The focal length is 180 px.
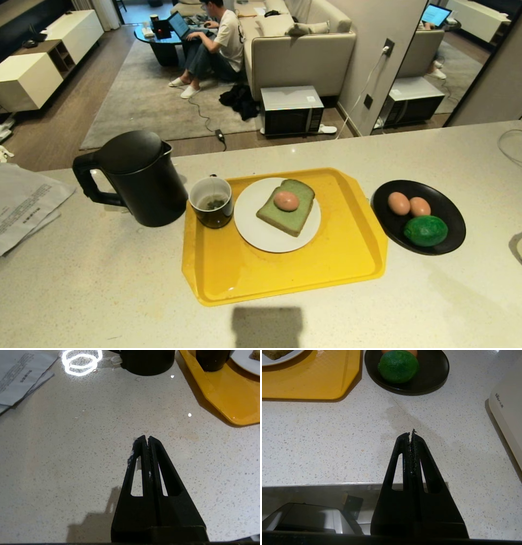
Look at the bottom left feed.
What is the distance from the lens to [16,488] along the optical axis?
295mm

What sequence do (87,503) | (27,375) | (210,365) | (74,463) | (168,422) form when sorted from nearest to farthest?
1. (87,503)
2. (74,463)
3. (168,422)
4. (210,365)
5. (27,375)

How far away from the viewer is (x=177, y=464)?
0.301 m

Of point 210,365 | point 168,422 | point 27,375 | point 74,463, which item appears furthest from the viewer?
point 27,375

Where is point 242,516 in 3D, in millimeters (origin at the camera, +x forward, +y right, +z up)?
(259, 170, -105)

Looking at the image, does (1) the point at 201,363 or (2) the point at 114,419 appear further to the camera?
(1) the point at 201,363

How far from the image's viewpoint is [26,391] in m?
0.402

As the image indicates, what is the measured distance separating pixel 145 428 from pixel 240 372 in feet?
0.892

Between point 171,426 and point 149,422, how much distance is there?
45 mm

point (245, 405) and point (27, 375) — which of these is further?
point (27, 375)

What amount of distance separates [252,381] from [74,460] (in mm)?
421

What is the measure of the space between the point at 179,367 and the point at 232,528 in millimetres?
359

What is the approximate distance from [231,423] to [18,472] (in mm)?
408

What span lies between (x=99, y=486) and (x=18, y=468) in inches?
6.12

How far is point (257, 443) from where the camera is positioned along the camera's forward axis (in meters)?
0.313

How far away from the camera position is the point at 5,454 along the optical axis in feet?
1.081

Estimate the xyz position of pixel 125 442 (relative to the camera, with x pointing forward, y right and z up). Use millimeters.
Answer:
(327, -8, 9)

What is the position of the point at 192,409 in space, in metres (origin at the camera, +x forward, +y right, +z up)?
(0.357, 0.129, 0.078)

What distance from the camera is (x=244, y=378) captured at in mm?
394

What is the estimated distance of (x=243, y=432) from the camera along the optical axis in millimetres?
325

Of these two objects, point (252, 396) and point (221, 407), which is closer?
point (221, 407)

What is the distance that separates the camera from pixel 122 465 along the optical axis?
1.001 ft

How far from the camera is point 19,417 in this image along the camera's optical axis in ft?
1.223
